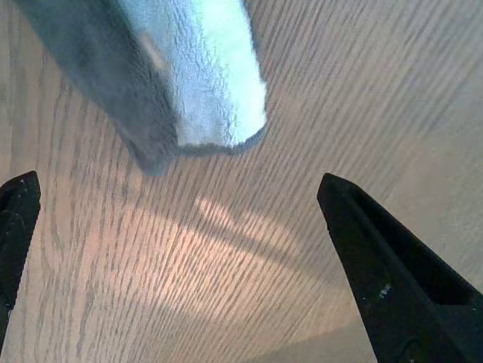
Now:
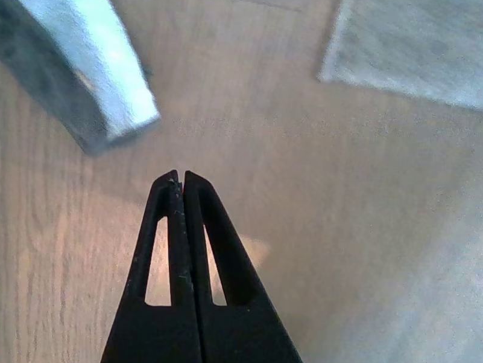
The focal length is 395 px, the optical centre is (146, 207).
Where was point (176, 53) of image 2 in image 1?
[304, 16]
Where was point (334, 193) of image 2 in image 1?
out of view
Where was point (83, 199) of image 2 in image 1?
[123, 217]
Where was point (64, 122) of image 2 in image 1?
[111, 116]
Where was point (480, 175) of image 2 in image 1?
out of view
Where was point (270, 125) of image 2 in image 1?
[423, 146]
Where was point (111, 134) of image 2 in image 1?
[184, 144]
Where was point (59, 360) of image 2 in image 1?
out of view
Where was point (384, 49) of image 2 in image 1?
out of view
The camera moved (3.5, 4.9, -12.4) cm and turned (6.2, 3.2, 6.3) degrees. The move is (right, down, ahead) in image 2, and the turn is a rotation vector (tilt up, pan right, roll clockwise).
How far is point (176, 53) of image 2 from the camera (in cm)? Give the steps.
Same point in image 1: (304, 16)
Lens distortion: small
Without the rotation = (304, 16) rotated by (-6.2, -3.2, -6.3) degrees = (254, 55)
Disparity in x = 254 - 176 = 78 px
Pixels from centre = 254 - 146 = 108 px
Depth = (focal length * move right - pixels from centre * move ahead) / disparity = (395 * 3.5 - 108 * (-12.4)) / 78 = (1382.5 - (-1339.2)) / 78 = 2721.7 / 78 = 34.9 cm
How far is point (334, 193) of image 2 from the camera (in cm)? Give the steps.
Same point in image 1: out of view, so can't triangulate
Depth: about 41.4 cm
